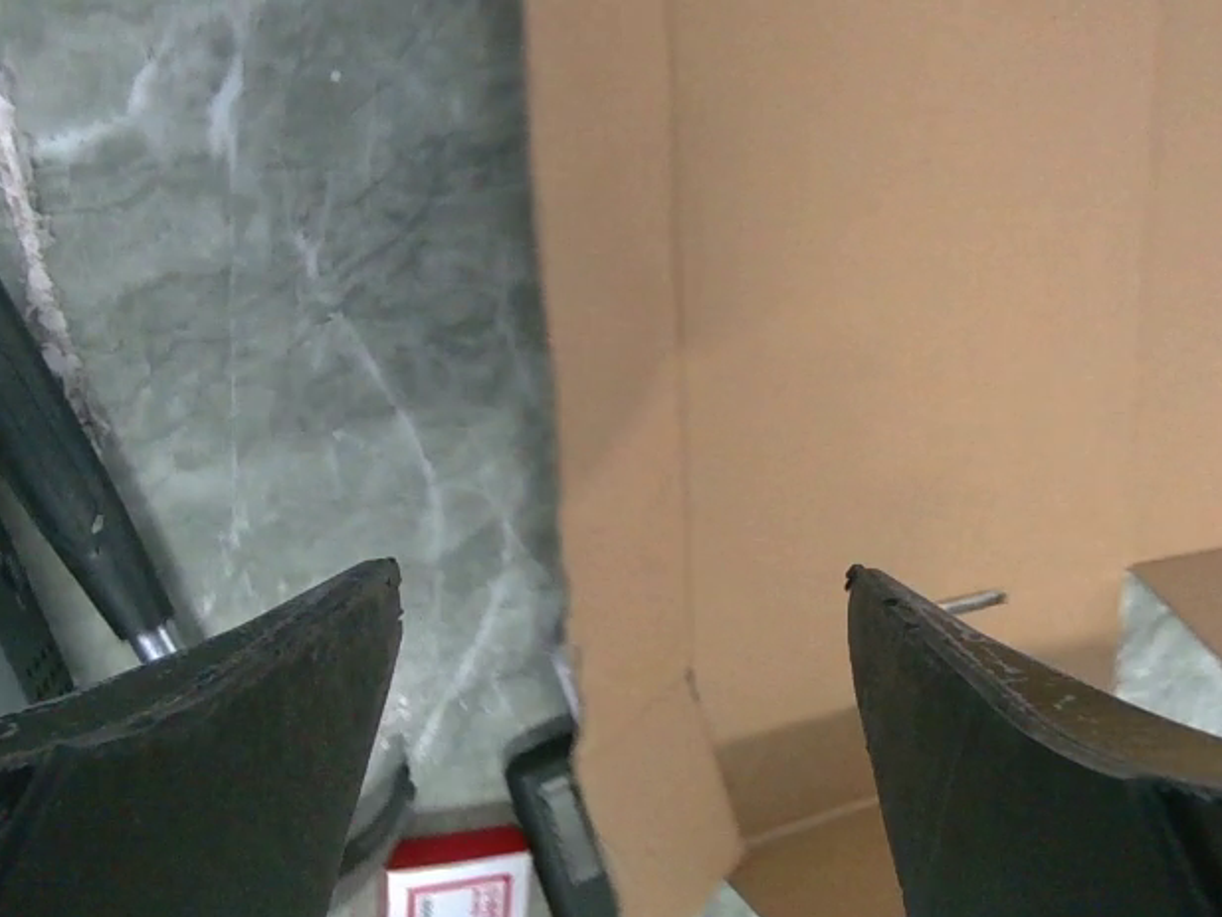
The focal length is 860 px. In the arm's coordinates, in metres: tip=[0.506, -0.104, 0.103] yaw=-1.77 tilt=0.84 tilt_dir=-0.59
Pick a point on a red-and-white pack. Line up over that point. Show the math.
Red-and-white pack: at (456, 880)
Where the gripper would land: (508, 509)
Error right in the image ~ -0.017 m
Error up in the image ~ -0.095 m
Image right, in the arm's axes = (cos(yaw), sin(yaw)) = (cos(-1.77), sin(-1.77)) = (-0.198, -0.980)
Image up, in the arm's axes = (-sin(yaw), cos(yaw)) = (0.980, -0.198)
Move = error right * image right + error up * image up = -0.017 * (-0.198, -0.980) + (-0.095) * (0.980, -0.198) = (-0.090, 0.035) m
Goal = tip + move = (0.506, -0.104) + (-0.090, 0.035) = (0.416, -0.069) m
Length of the move = sqrt((-0.090)**2 + 0.035**2) = 0.097 m
Lined up already (within 0.02 m)? 0.097 >= 0.02, so no
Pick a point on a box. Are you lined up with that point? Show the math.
Box: at (1022, 276)
Where the gripper would land: (508, 509)
Error right in the image ~ 0.168 m
Error up in the image ~ 0.070 m
Image right, in the arm's axes = (cos(yaw), sin(yaw)) = (cos(-1.77), sin(-1.77)) = (-0.198, -0.980)
Image up, in the arm's axes = (-sin(yaw), cos(yaw)) = (0.980, -0.198)
Move = error right * image right + error up * image up = 0.168 * (-0.198, -0.980) + 0.070 * (0.980, -0.198) = (0.035, -0.179) m
Goal = tip + move = (0.506, -0.104) + (0.035, -0.179) = (0.541, -0.283) m
Length of the move = sqrt(0.035**2 + (-0.179)**2) = 0.182 m
Lined up (within 0.02 m)? 0.182 >= 0.02, so no
